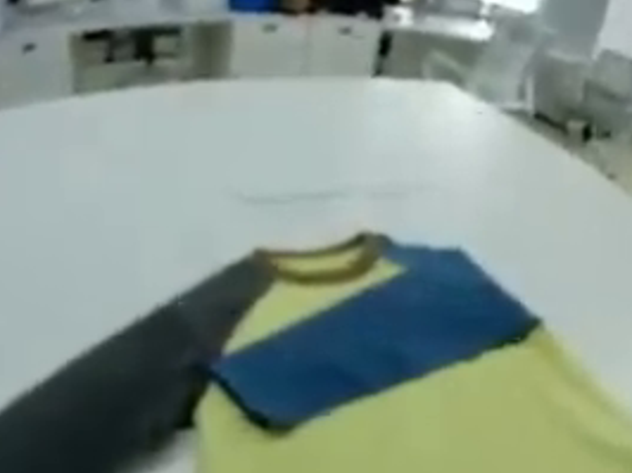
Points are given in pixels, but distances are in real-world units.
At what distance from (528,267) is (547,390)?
211mm

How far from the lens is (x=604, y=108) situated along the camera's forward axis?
10.336ft

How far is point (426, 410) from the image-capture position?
37.0 cm

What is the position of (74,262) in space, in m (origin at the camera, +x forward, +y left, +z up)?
(0.499, 0.260, -0.018)

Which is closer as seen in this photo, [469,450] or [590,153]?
[469,450]

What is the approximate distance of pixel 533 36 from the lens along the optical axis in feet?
7.791

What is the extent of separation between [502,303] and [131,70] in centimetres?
431.1

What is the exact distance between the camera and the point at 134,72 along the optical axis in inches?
157.26

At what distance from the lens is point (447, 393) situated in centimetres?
38.7

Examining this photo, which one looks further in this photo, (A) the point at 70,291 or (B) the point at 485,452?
(A) the point at 70,291

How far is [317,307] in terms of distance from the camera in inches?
18.32

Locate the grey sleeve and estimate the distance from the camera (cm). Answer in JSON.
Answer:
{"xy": [51, 438], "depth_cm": 31.2}

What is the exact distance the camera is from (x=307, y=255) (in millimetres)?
536

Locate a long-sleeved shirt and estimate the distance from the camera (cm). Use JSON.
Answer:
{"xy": [416, 459], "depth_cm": 32.8}

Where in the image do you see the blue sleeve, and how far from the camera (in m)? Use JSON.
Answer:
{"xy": [381, 329], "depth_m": 0.445}

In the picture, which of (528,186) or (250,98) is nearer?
(528,186)

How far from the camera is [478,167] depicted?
0.837 metres

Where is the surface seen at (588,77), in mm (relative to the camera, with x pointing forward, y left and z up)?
(3306, -1984, 1297)

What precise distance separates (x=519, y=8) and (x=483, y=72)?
3.658 meters

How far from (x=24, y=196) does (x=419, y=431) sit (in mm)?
596
